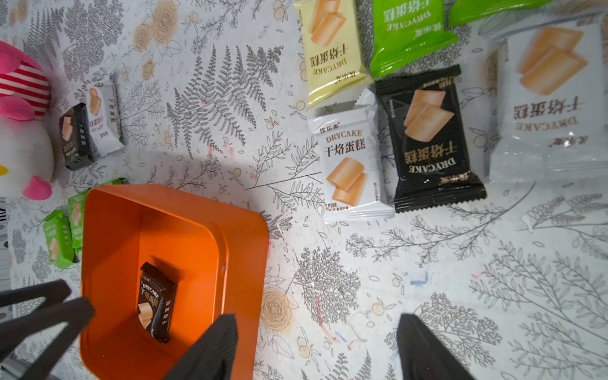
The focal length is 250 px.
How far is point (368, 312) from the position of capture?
0.637 ft

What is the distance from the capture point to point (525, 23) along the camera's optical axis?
0.132m

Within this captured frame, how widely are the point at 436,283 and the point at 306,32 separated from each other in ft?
0.658

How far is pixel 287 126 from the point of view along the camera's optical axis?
220 millimetres

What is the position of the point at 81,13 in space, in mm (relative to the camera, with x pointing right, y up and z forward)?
(-307, 228, 355)

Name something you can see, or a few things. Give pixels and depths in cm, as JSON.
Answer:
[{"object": "pale-yellow packet", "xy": [330, 43], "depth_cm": 18.3}, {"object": "white cookie packet", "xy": [349, 158], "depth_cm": 18.0}]

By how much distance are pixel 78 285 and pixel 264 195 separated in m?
0.367

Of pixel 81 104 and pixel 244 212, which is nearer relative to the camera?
pixel 244 212

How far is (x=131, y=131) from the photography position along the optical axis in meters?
0.317

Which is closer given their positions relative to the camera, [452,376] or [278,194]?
[452,376]

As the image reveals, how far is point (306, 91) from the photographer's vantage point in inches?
8.24

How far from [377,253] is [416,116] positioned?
9.8 centimetres

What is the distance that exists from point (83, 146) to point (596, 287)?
528mm

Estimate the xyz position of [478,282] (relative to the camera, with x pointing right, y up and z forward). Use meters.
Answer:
(0.118, -0.058, 0.159)

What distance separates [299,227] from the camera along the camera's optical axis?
0.219 metres

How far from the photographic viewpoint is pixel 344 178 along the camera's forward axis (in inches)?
7.17

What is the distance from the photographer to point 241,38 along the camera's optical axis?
237 millimetres

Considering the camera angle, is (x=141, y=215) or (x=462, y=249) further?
(x=141, y=215)
